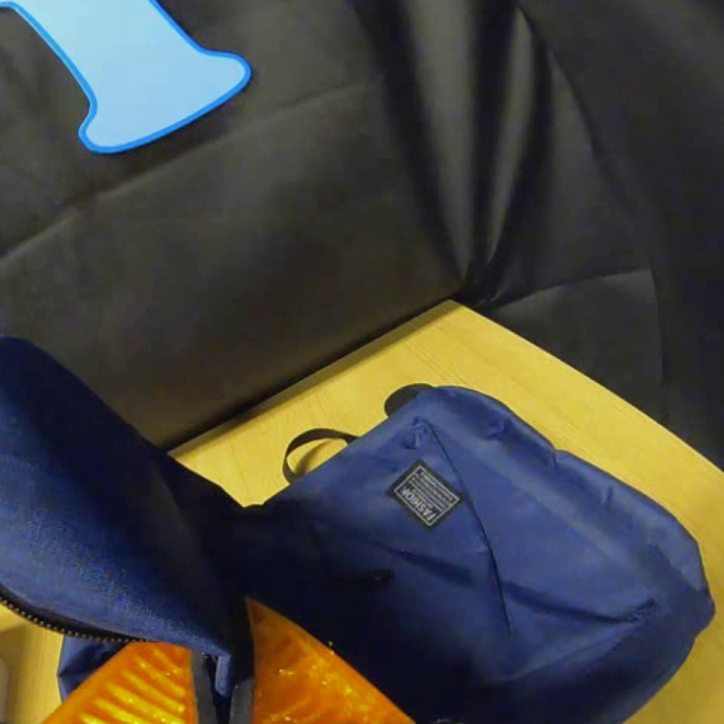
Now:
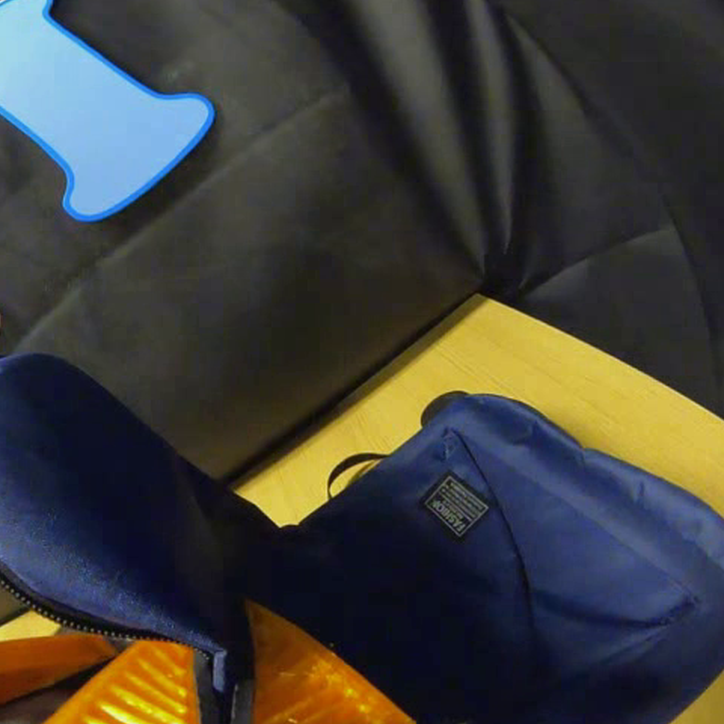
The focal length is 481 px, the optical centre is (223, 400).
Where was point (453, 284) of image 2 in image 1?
[432, 285]
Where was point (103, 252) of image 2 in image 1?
[105, 185]
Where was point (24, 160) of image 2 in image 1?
[52, 84]
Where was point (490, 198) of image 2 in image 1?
[486, 211]
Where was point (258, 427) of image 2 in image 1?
[221, 392]
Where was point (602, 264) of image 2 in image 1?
[575, 293]
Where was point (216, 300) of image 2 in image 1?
[205, 255]
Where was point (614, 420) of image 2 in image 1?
[577, 426]
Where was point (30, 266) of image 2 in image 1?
[28, 186]
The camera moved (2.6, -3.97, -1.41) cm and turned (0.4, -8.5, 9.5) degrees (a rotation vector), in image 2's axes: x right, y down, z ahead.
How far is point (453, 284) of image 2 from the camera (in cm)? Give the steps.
Same point in image 1: (432, 285)
Lens distortion: too large to triangulate
Estimated depth ≈ 43.7 cm
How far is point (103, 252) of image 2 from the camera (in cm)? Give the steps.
Same point in image 1: (105, 185)
Lens distortion: too large to triangulate
Estimated depth ≈ 36.7 cm
